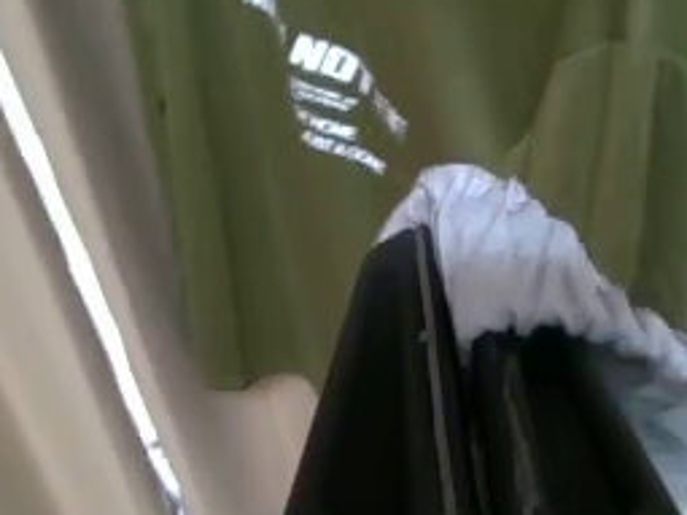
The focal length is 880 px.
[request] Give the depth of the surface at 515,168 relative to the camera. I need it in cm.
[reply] 38.6 centimetres
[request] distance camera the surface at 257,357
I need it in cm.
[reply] 74.4 centimetres
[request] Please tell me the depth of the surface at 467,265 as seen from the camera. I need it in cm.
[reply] 11.9 centimetres
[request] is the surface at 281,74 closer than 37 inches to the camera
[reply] Yes
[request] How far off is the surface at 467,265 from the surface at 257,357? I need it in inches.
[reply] 25.1 inches
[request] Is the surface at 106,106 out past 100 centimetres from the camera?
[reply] No
